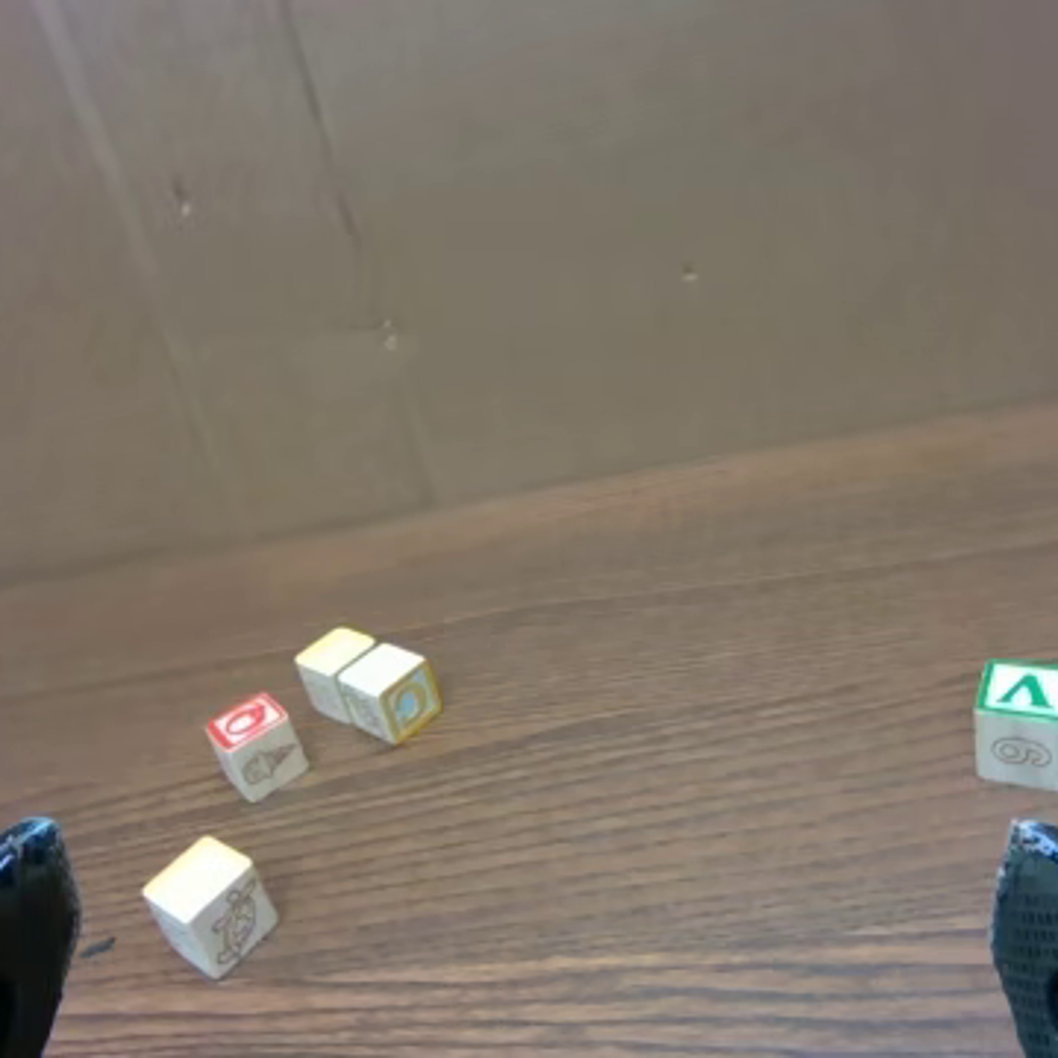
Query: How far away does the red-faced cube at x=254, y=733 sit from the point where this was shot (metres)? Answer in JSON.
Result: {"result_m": 0.408}
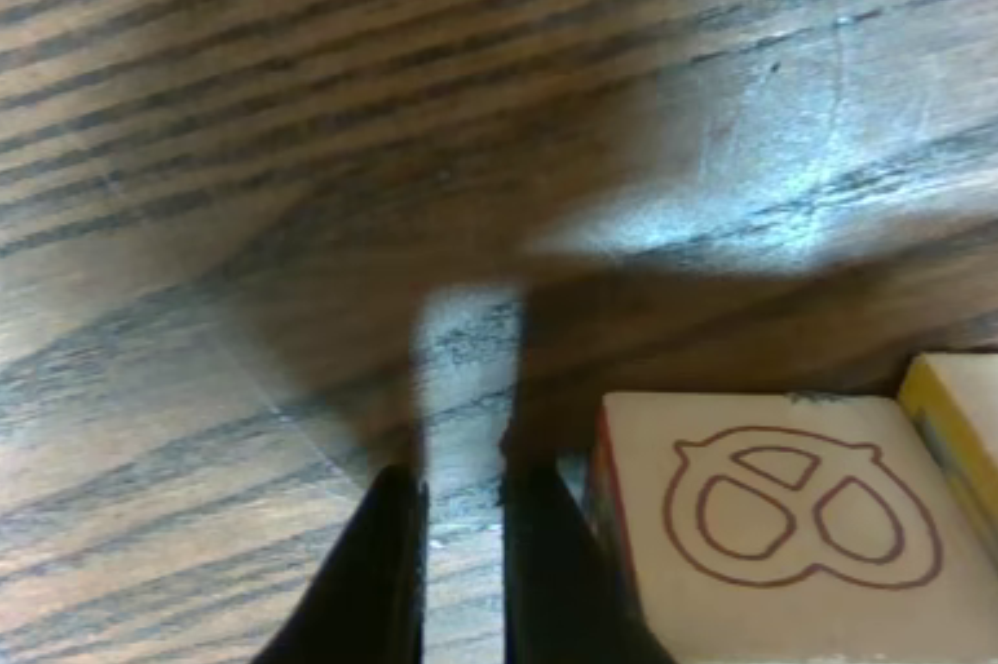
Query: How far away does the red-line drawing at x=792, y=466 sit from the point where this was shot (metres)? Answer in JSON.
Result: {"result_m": 0.079}
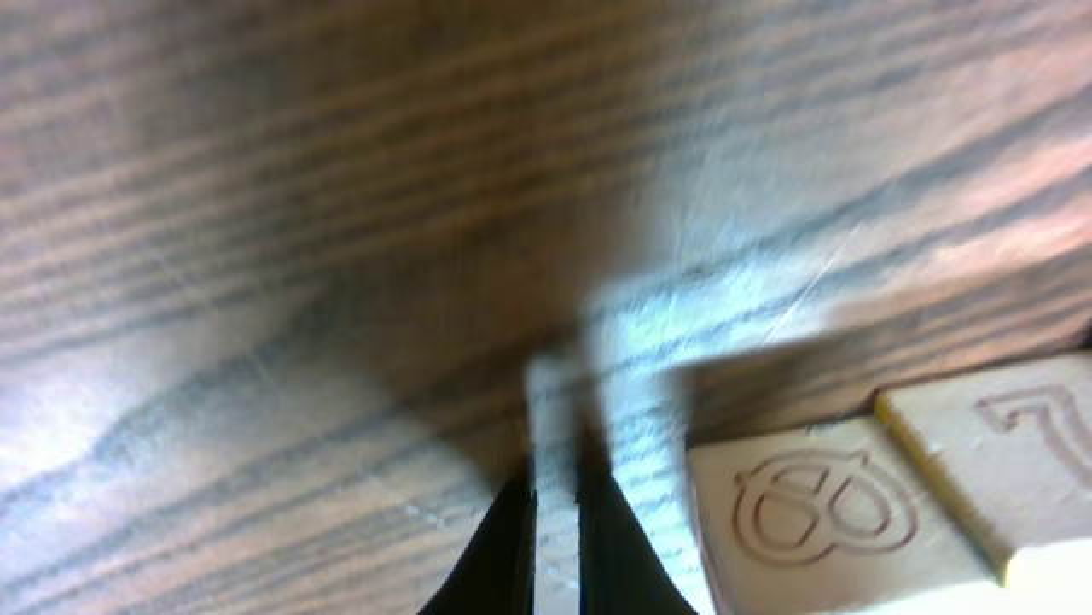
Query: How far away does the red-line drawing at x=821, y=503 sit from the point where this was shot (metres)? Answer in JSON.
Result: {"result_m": 0.078}
